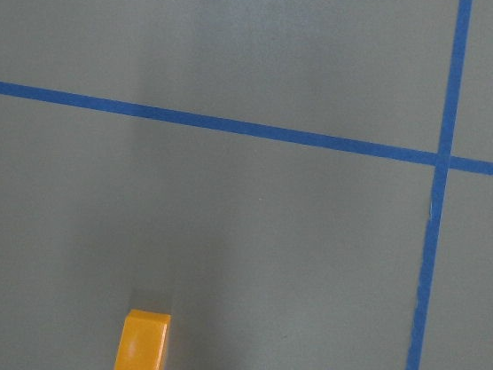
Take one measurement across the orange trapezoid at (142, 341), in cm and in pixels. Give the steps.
Real span: about 3.2 cm
Edges: (121, 338), (165, 345)
Span in the image = sqrt((165 - 121)^2 + (345 - 338)^2) = 45 px
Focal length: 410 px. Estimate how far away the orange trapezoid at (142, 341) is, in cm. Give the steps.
Depth = focal length * real span / span in the image = 410 * 3.2 / 45 = 29.2 cm
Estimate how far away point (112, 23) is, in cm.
33.4
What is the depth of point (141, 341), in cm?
29.2
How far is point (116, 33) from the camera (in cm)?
33.3
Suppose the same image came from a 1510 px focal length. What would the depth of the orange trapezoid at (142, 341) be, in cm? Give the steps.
Depth = focal length * real span / span in the image = 1510 * 3.2 / 45 = 107.4 cm
